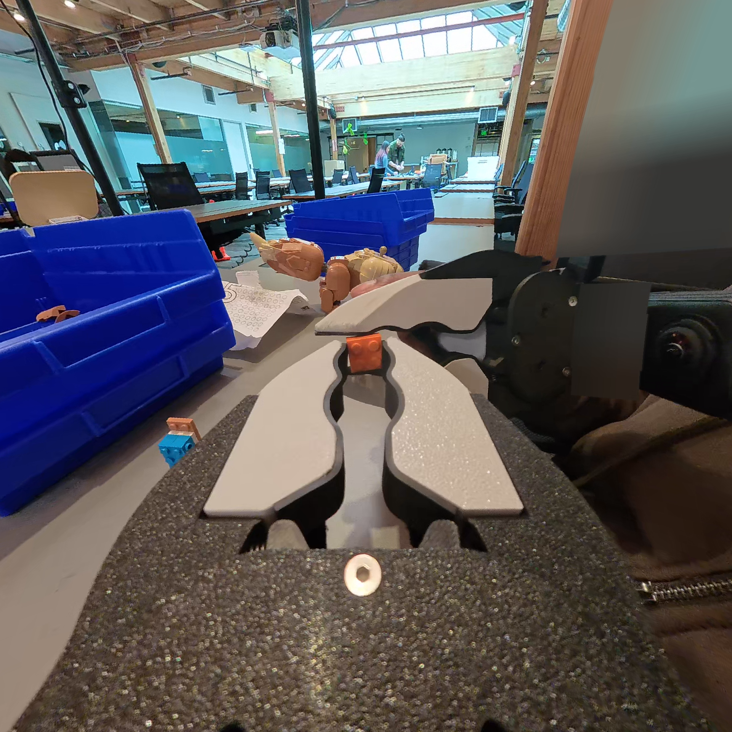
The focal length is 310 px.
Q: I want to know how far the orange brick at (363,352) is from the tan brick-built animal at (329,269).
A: 0.303 m
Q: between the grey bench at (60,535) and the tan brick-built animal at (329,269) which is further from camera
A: the tan brick-built animal
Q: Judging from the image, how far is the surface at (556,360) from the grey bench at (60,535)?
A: 0.306 m
